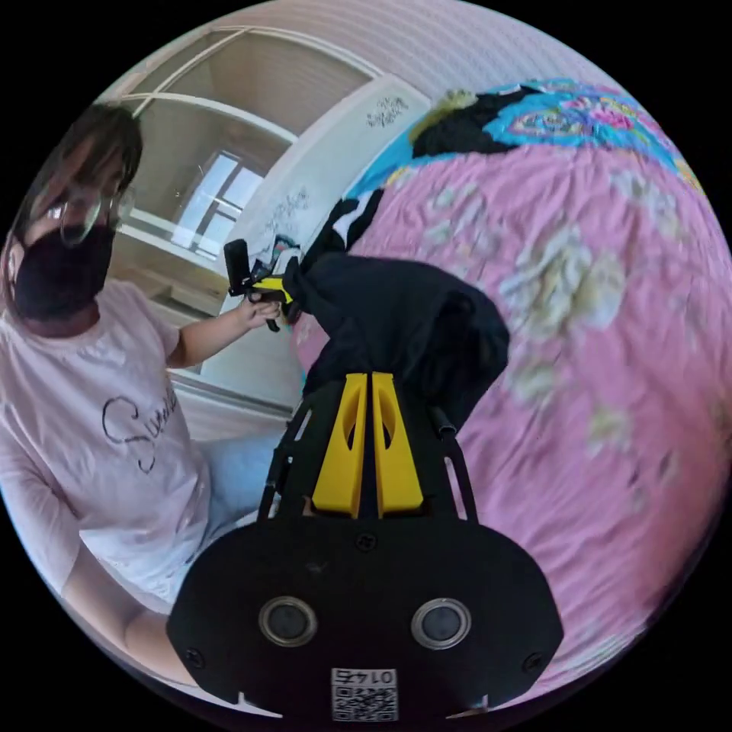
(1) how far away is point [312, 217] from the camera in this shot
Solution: about 105.3 centimetres
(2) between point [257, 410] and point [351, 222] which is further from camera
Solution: point [257, 410]
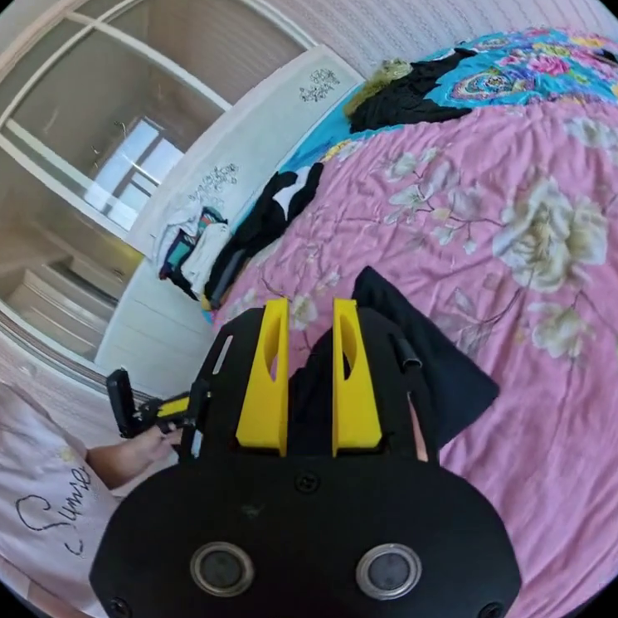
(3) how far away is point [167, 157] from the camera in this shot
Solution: about 109.3 centimetres
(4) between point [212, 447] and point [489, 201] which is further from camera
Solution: point [489, 201]
